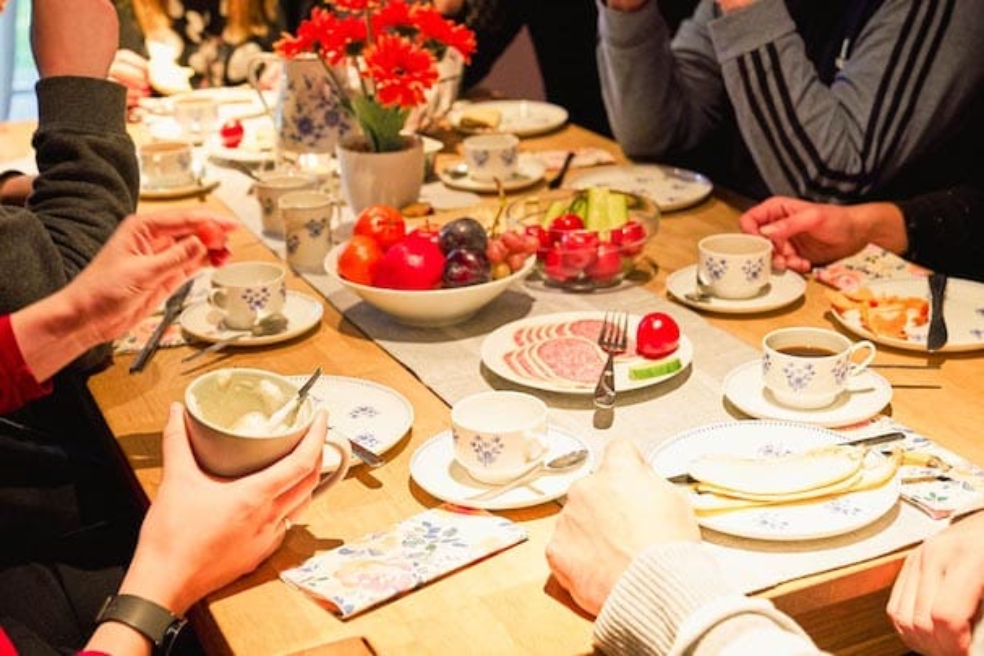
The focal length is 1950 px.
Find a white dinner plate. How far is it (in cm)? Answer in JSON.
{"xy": [775, 514], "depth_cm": 153.6}
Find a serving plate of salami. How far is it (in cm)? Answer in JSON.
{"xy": [568, 353], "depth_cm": 182.3}
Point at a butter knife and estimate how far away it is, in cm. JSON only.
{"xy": [845, 443], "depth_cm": 162.3}
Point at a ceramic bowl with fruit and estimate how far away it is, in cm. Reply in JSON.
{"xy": [428, 266], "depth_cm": 190.6}
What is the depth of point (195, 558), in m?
1.471
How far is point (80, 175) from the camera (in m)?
1.916
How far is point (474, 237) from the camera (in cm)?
192.2
